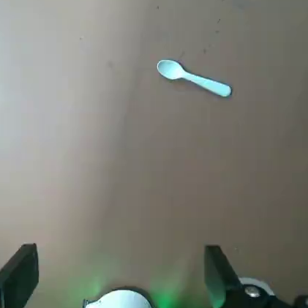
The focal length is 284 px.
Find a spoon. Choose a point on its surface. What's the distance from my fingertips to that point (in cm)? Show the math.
Where the fingertips would meet: pixel (123, 248), depth ~ 15.6 cm
Spoon: pixel (193, 79), depth ~ 56.1 cm
Forward = object depth - fingertip depth = 56.1 - 15.6 = 40.5 cm
Right of the fingertips ~ 11.6 cm
Down from the fingertips ~ -19.3 cm
Total distance = sqrt(forward**2 + right**2 + down**2) = sqrt(40.5**2 + 11.6**2 + (-19.3)**2) = 46.3 cm
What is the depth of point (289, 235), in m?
0.673
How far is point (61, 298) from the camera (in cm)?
68.9
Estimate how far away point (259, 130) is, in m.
0.597
